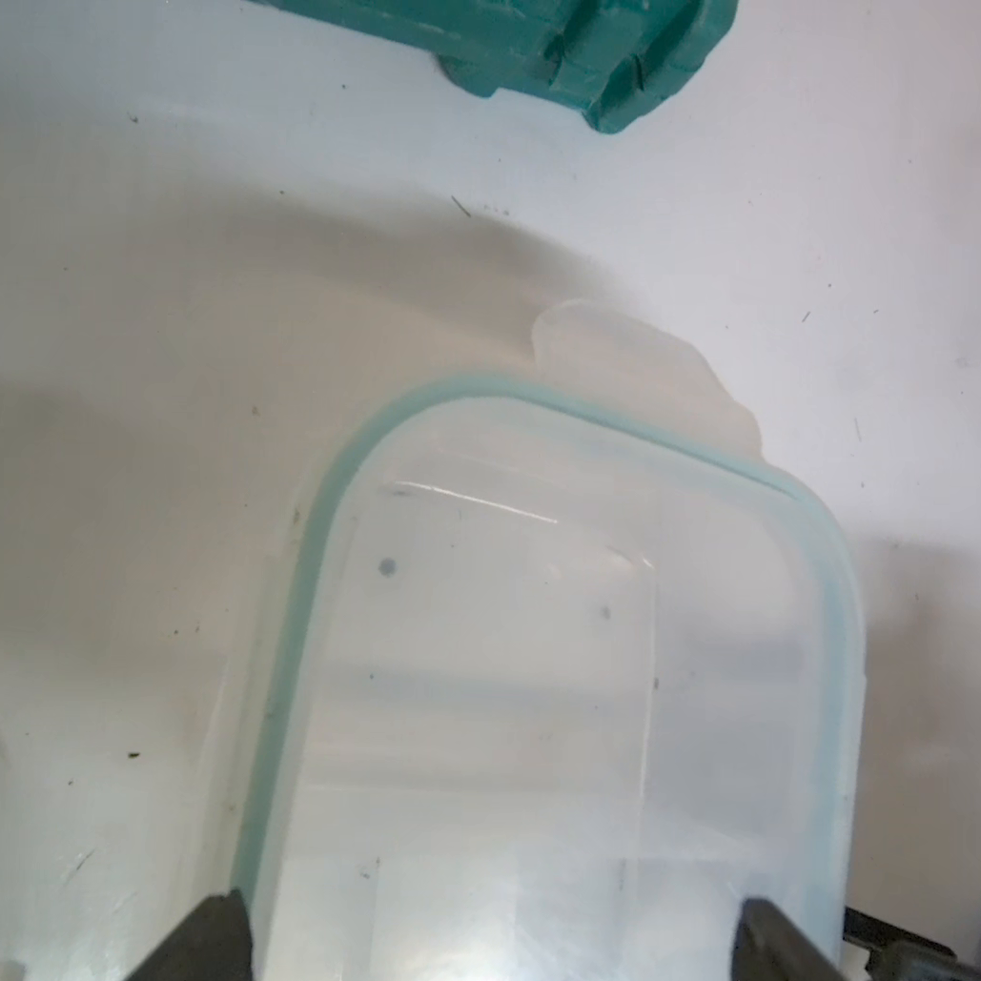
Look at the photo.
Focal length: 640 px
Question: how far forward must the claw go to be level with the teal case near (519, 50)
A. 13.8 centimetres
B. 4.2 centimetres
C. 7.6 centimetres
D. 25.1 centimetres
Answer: A

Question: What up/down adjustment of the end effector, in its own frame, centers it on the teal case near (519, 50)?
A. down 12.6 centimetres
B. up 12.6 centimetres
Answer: B

